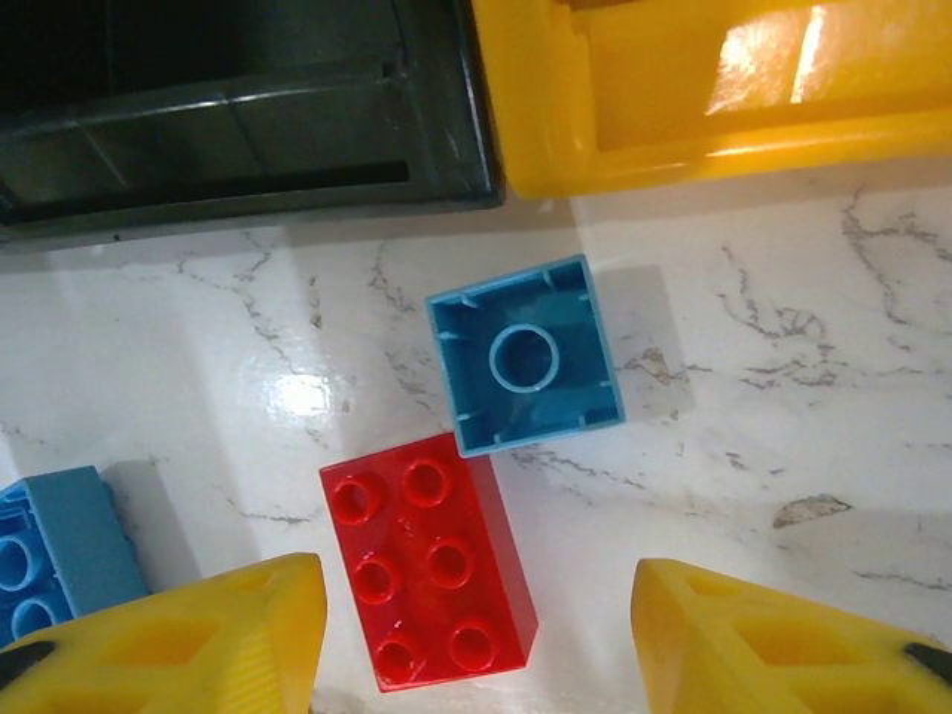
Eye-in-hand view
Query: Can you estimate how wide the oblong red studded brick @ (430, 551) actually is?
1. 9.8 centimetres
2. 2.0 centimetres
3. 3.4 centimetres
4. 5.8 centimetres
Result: 3. 3.4 centimetres
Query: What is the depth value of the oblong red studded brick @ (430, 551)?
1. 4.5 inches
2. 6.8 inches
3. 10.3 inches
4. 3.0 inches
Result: 1. 4.5 inches
